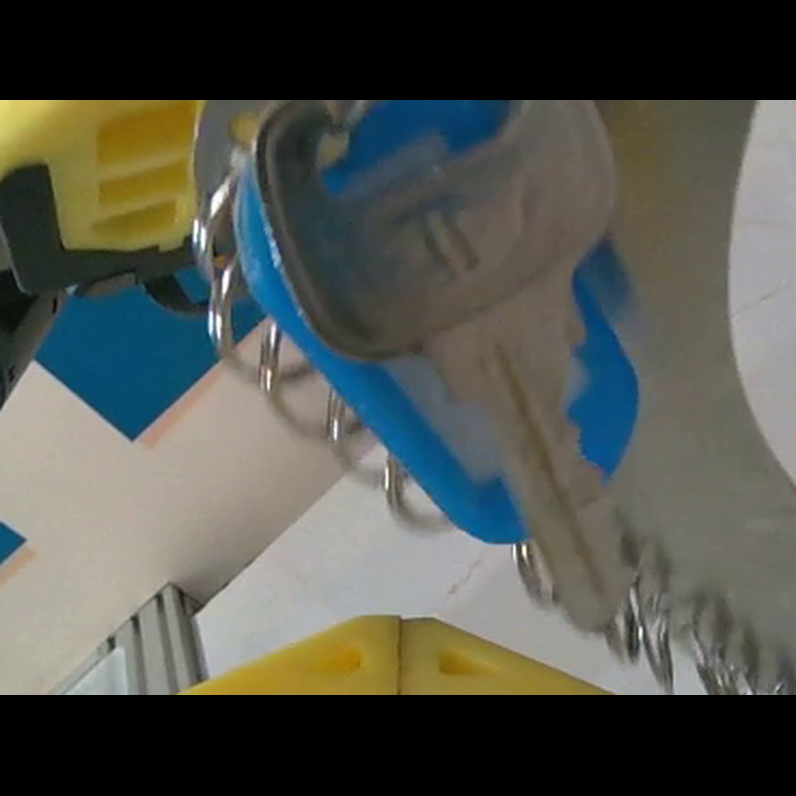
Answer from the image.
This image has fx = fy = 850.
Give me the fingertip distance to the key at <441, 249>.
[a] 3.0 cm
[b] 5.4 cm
[b] 5.4 cm
